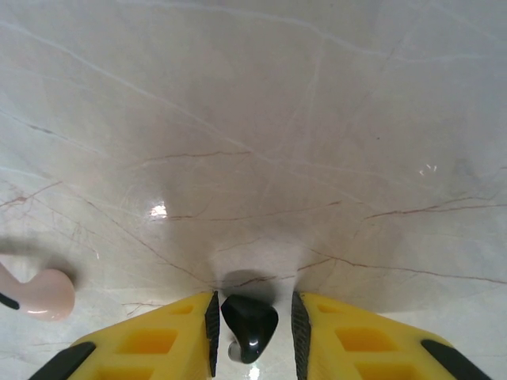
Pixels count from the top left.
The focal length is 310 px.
How far is the fingertip position from the black bud at pixel (249, 328)? (in cm) Leave out the unit.
0.7
